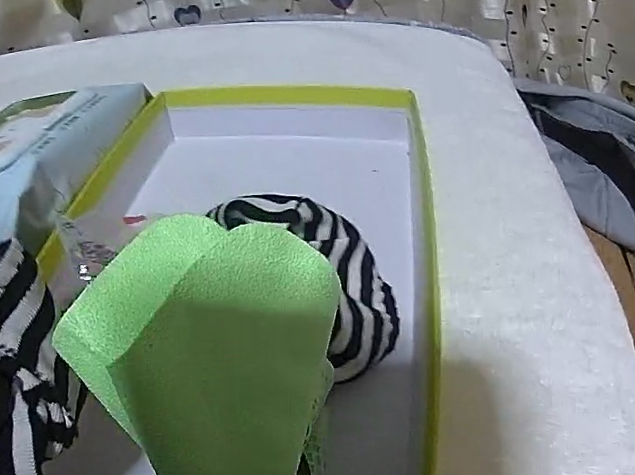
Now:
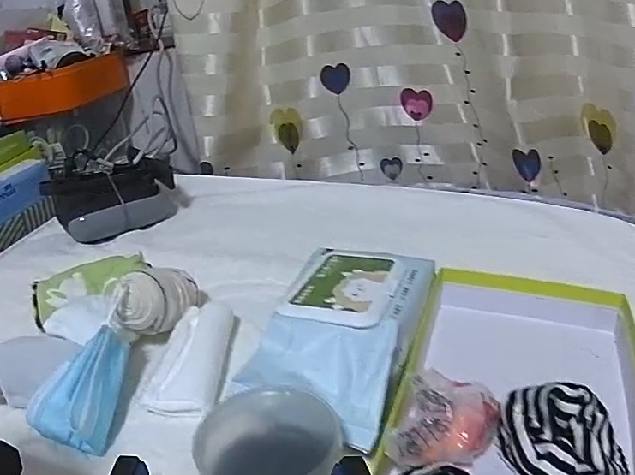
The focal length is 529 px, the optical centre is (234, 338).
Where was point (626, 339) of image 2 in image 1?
[413, 144]
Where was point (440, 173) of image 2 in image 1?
[246, 15]
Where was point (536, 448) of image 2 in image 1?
hidden
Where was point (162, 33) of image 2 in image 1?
out of view
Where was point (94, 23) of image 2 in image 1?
out of view
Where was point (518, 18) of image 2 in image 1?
out of view
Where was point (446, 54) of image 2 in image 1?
out of view
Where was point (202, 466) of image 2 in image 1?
out of view
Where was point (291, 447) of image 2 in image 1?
out of view
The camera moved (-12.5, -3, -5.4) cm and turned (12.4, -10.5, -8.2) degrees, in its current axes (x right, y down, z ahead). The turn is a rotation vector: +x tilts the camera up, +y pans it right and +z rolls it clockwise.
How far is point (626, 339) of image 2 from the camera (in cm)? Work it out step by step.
Same point in image 1: (413, 144)
Lens distortion: too large to triangulate
Depth: about 29.3 cm
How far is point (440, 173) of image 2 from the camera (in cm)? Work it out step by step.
Same point in image 1: (246, 15)
Lens distortion: too large to triangulate
Depth: about 73.8 cm
